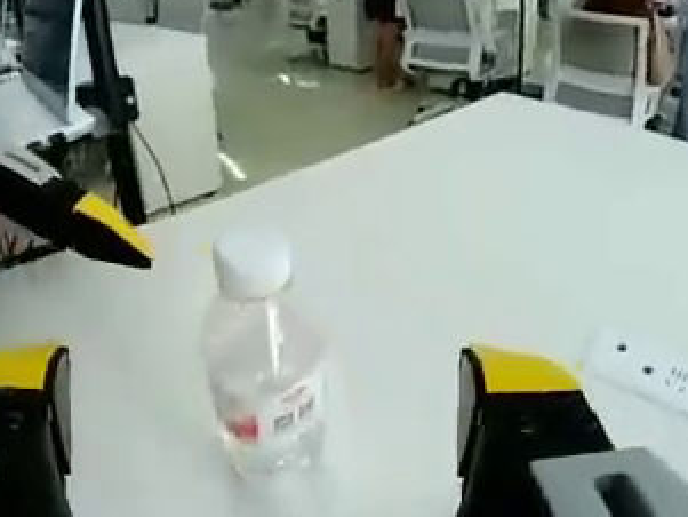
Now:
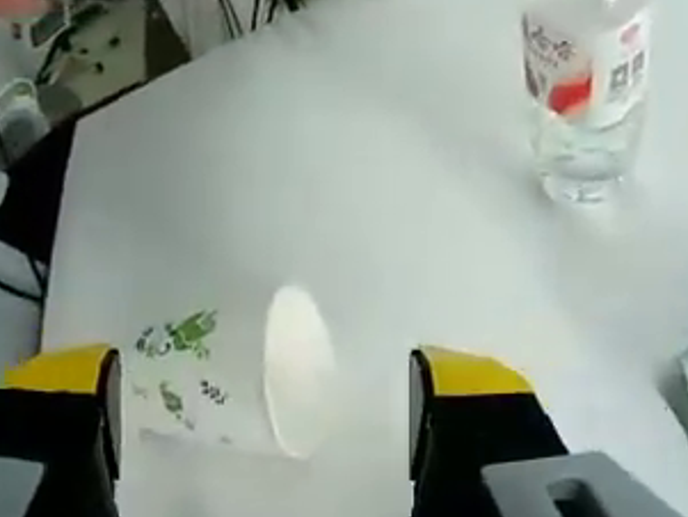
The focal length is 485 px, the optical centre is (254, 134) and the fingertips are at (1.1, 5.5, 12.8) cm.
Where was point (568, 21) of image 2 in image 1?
[236, 385]
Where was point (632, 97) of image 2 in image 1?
[301, 428]
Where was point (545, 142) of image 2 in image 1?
[233, 446]
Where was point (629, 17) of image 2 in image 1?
[294, 383]
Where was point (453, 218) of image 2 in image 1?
[159, 493]
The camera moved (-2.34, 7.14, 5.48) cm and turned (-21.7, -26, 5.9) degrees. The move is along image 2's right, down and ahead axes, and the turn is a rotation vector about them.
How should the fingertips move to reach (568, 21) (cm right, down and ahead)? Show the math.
In image 1: (236, 385)
Lens distortion: too large to triangulate
Depth by eye: about 14.8 cm
Right of the camera: about 11.5 cm
Down from the camera: about -4.2 cm
Offset = (right, down, depth) - fingertips = (11.5, -4.2, 14.8) - (1.1, 5.5, 12.8) = (10.4, -9.7, 2.0) cm
Is that point where the fingertips would close? no
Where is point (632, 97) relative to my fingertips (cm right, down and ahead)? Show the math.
In image 1: (301, 428)
Lens distortion: too large to triangulate
Depth by eye: about 15.4 cm
Right of the camera: about 15.5 cm
Down from the camera: about -1.5 cm
Offset = (right, down, depth) - fingertips = (15.5, -1.5, 15.4) - (1.1, 5.5, 12.8) = (14.4, -7.0, 2.6) cm
Is that point where the fingertips would close? no
